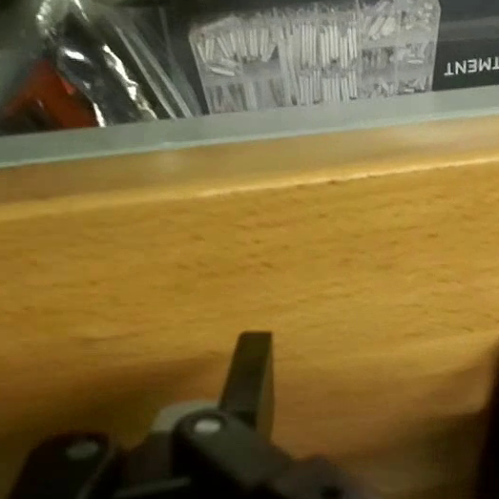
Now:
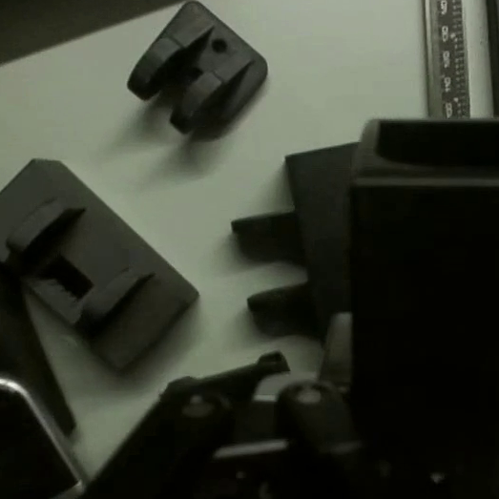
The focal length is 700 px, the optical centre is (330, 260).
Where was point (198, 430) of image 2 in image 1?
on the gripper
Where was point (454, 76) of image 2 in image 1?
out of view
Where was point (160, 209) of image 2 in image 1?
out of view
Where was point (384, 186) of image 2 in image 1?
moved
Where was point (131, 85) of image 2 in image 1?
out of view
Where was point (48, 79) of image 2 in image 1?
out of view
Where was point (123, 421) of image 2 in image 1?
out of view
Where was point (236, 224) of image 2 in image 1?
out of view
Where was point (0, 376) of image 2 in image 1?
out of view
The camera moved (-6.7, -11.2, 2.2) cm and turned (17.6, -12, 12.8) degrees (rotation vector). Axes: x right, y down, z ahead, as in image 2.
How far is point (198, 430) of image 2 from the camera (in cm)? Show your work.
Match in image 1: it moves with the camera, so can't triangulate
Depth by eye ≈ 11.2 cm
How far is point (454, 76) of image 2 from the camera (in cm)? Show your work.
Match in image 1: out of view, so can't triangulate
Depth by eye ≈ 28.1 cm
